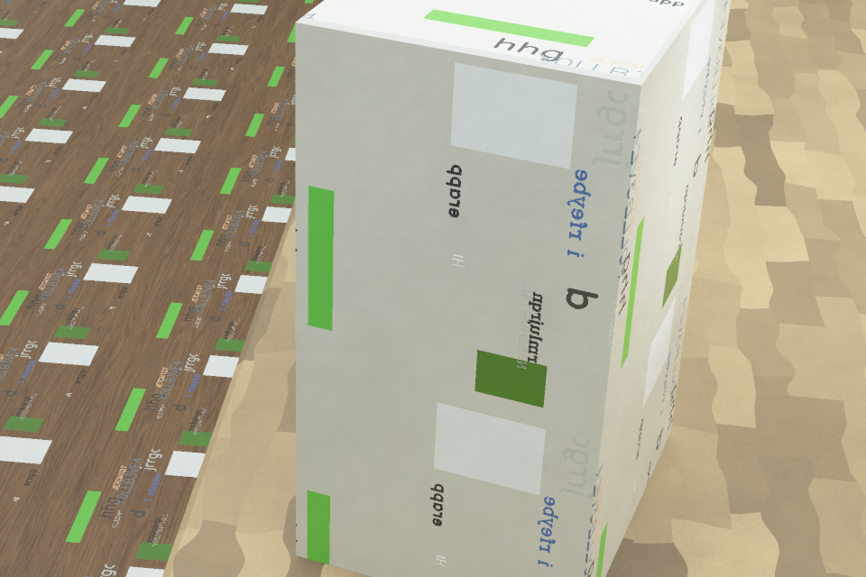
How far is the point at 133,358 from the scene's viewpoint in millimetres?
2159

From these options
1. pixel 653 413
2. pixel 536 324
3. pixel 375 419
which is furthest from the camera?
pixel 653 413

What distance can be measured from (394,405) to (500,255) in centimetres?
4.3

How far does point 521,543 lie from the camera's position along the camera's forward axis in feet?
1.070

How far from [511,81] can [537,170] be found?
1.7 cm

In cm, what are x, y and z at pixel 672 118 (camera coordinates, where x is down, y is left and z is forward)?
(-3.2, -4.5, 30.6)

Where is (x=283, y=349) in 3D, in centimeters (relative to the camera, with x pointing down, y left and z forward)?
(1.6, 3.9, 42.3)

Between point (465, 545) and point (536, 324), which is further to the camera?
point (465, 545)

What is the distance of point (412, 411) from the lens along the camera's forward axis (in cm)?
32.1

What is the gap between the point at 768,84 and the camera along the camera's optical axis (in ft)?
1.941

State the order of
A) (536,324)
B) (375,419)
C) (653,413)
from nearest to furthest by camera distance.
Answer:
(536,324) → (375,419) → (653,413)

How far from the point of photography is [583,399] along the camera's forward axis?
0.305m

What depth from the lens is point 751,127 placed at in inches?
21.95

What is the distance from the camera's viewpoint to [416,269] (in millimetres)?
305

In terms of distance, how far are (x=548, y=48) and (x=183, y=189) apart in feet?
7.700

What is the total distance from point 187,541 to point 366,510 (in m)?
0.044

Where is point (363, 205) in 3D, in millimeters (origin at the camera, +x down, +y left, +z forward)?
(-15, 13, 303)

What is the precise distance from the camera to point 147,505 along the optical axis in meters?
1.890

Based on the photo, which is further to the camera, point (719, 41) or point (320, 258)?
point (719, 41)

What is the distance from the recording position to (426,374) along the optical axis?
31.5 centimetres

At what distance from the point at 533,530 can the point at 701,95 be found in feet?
0.309

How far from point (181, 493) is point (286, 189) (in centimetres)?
80.1

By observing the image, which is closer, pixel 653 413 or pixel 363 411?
pixel 363 411
